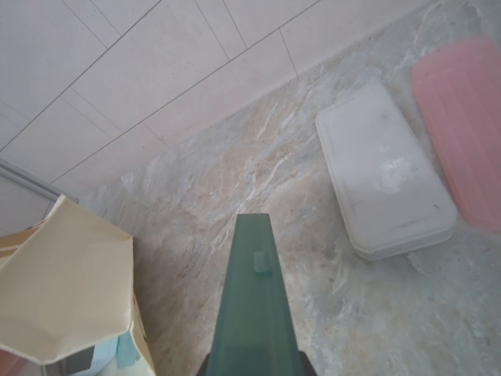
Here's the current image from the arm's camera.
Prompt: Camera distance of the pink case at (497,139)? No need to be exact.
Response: 24 cm

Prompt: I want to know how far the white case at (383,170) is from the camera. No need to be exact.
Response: 26 cm

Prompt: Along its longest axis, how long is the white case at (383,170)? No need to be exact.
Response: 20 cm

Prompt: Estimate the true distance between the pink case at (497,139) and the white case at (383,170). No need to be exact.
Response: 10 cm

